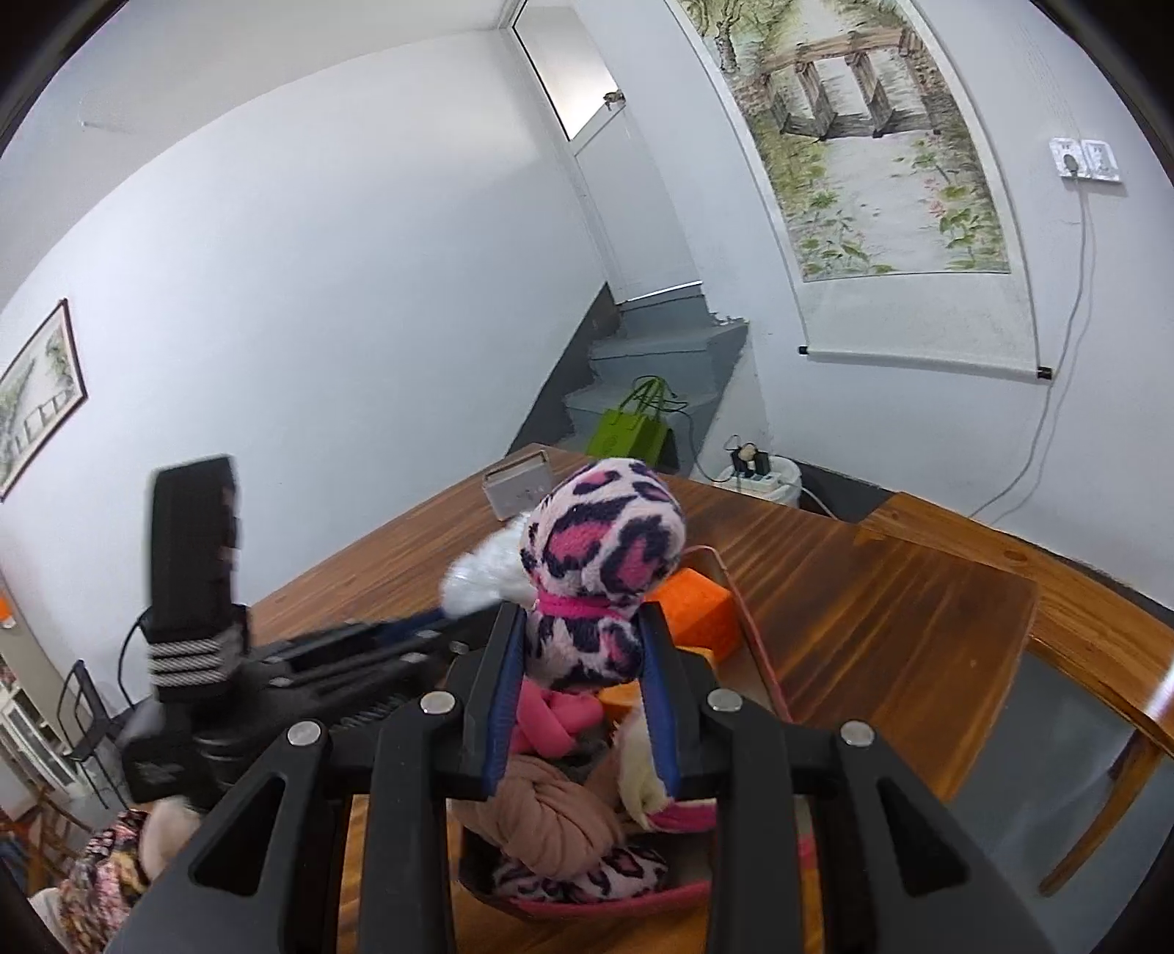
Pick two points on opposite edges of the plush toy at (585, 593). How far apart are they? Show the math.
Real size ~ 5.9 cm
Edge pixels: (554, 687), (630, 460)
Apparent size = sqrt((630 - 554)**2 + (687 - 460)**2) = 239 px
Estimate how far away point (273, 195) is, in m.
1.319
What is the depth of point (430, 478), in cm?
206.0
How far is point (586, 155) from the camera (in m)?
1.666
